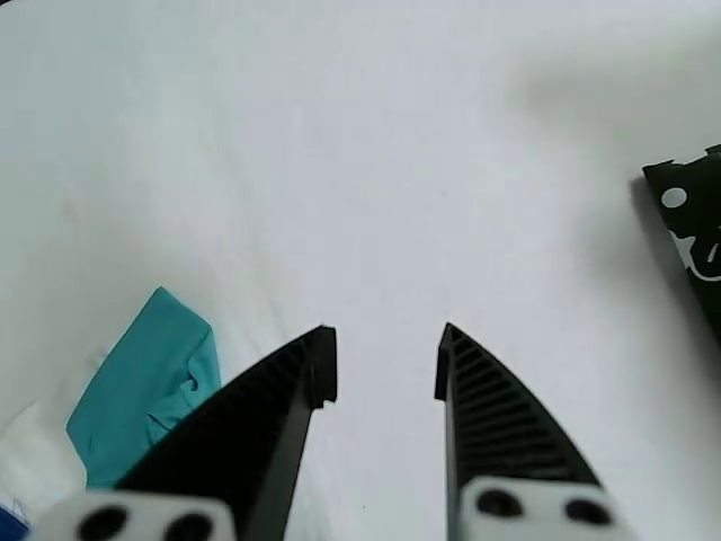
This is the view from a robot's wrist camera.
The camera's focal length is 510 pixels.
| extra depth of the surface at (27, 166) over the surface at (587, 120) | 5.9 centimetres. |
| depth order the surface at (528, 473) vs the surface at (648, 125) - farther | The surface at (648, 125). |
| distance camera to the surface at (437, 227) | 28.5 centimetres. |
